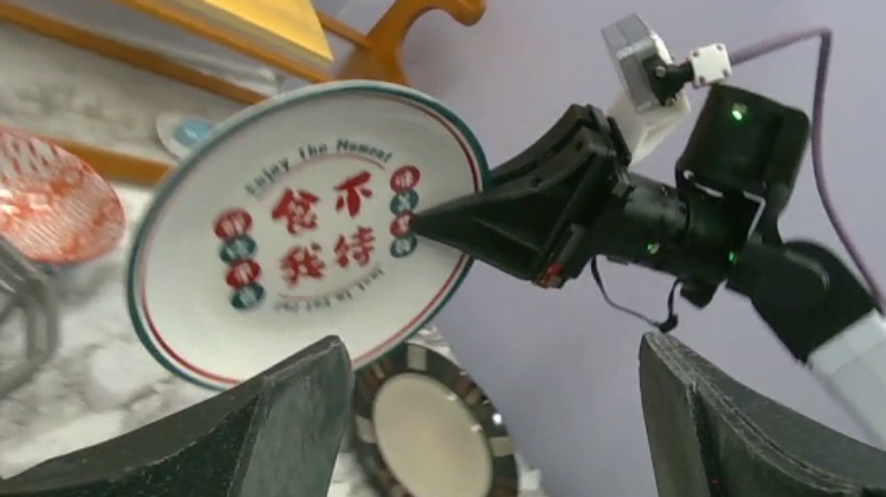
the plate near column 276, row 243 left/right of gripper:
left
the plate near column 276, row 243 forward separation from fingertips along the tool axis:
14.4 centimeters
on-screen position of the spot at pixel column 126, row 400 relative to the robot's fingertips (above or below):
below
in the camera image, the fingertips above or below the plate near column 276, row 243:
below
